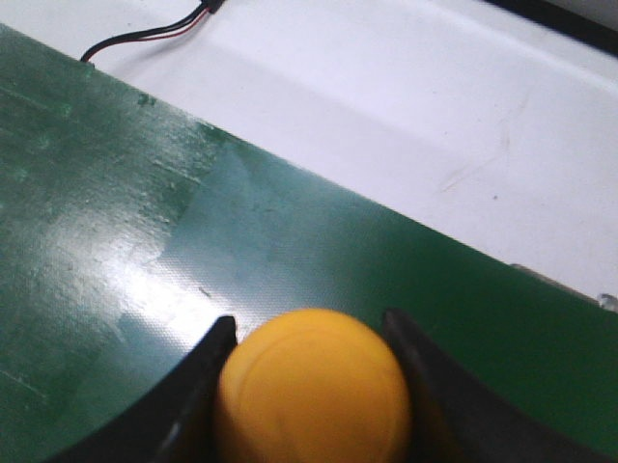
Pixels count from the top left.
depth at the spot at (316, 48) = 28.3 centimeters
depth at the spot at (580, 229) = 25.6 centimeters
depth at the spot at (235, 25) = 28.6 centimeters
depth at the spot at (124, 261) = 17.0 centimeters
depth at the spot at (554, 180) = 26.3 centimeters
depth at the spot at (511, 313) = 16.8 centimeters
